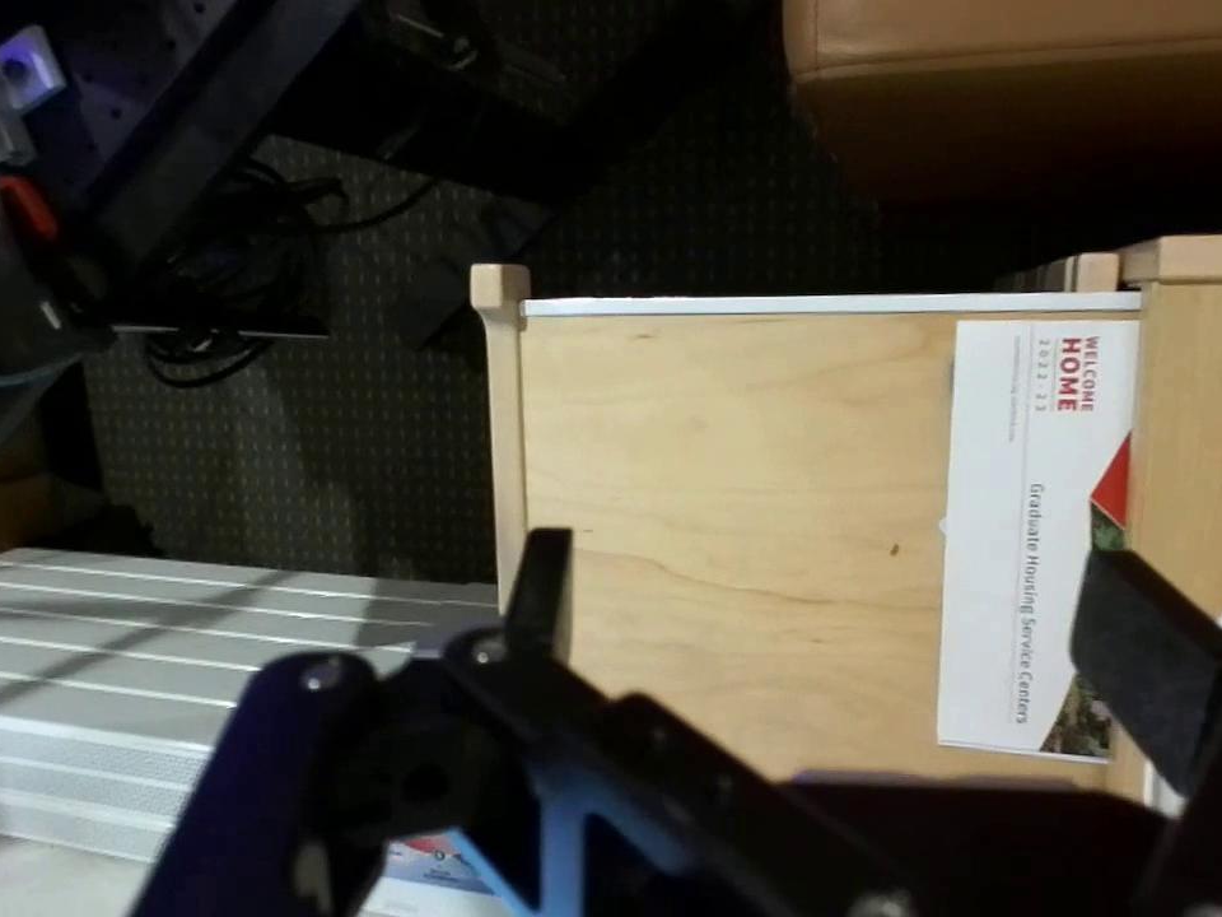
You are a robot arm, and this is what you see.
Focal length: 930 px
Please give distance of the white paper leaflet at pixel (989,535) from the flat wooden pull-out tray at pixel (741,446). I need it in meters. No need to be exact. Answer in JSON. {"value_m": 0.13}
How long is the white paper leaflet, measured along its longest visible side? I need it in meters. No need to be exact. Answer in JSON. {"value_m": 0.22}
Tell me how far into the scene the white paper leaflet sits, measured from the camera. I need it in meters. No need to be exact. Answer in JSON. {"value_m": 0.47}
